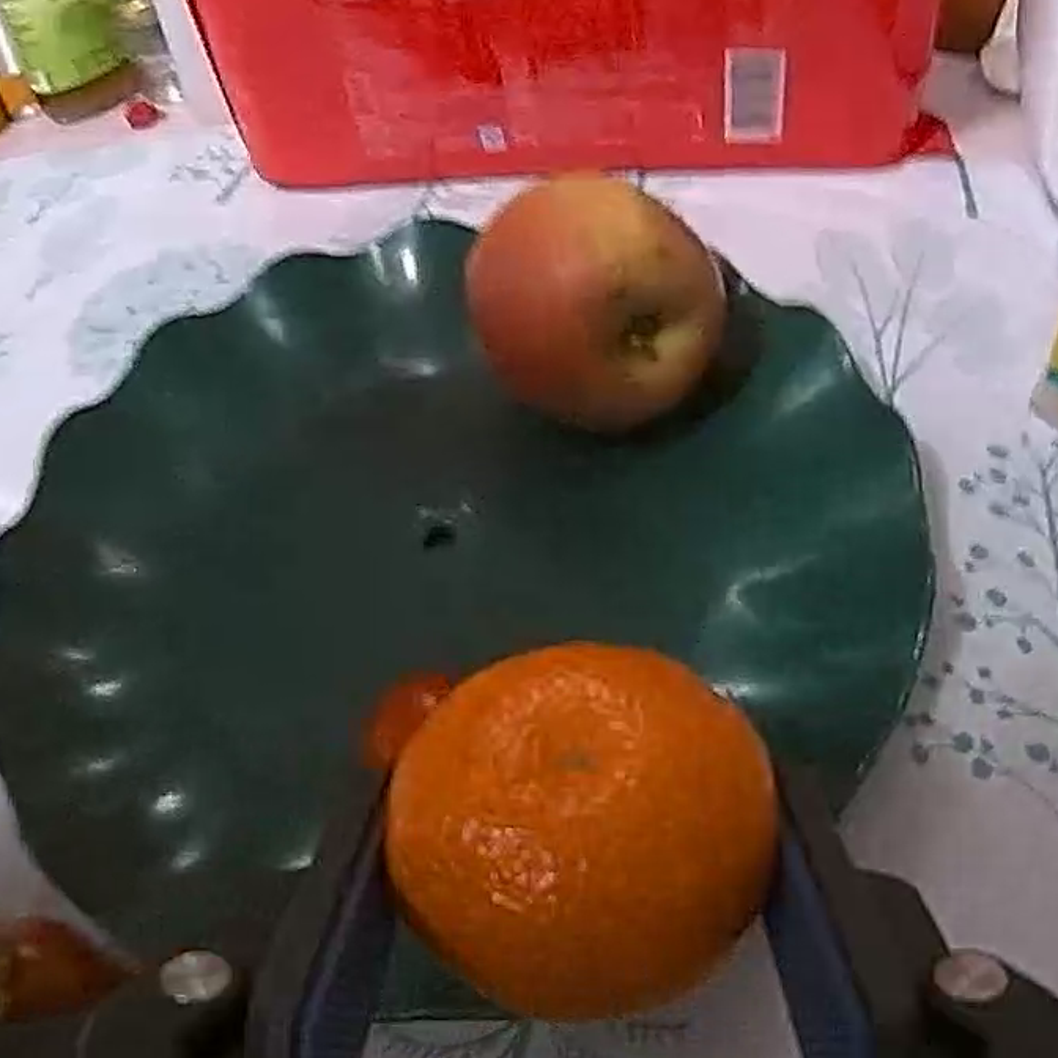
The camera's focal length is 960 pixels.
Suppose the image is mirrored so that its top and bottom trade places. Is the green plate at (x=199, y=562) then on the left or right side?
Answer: Left
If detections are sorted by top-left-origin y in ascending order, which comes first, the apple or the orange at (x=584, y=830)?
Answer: The apple
